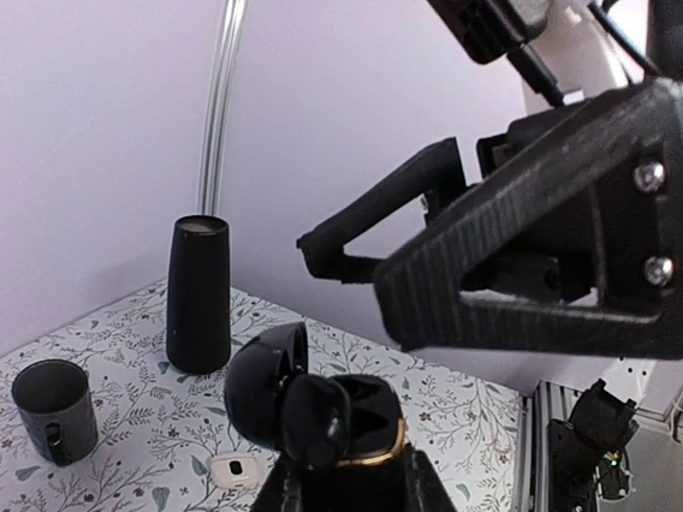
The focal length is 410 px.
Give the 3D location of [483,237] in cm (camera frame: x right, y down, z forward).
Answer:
(2.6, -0.3, 7.2)

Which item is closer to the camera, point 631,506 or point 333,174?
point 631,506

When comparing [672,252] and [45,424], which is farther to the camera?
[45,424]

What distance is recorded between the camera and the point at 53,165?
18.92 inches

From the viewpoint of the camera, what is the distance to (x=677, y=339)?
0.228ft

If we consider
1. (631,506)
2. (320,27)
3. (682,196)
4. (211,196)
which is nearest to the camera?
(682,196)

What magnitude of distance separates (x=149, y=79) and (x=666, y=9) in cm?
69.4

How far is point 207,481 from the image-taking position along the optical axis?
0.385 metres

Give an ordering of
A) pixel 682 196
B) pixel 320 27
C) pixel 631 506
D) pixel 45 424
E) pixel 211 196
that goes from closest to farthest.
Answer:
pixel 682 196
pixel 45 424
pixel 631 506
pixel 320 27
pixel 211 196

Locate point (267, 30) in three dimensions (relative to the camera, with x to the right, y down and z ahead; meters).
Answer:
(-0.142, -0.428, 0.692)

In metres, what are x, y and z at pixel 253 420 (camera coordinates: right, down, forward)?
(-0.017, 0.031, 0.072)

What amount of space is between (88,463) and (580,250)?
1.608 feet

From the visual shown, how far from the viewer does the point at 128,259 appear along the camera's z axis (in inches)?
26.68

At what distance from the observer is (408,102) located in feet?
2.076

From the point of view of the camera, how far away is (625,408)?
37.3cm

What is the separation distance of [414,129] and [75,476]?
26.62 inches

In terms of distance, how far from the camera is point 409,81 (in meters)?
0.622

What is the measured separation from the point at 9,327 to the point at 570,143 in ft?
2.225

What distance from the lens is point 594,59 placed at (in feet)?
0.349

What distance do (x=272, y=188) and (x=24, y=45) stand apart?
20.12 inches

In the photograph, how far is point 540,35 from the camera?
11.1cm

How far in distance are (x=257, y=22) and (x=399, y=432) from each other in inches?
31.64

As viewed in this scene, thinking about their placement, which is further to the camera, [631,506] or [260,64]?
[260,64]
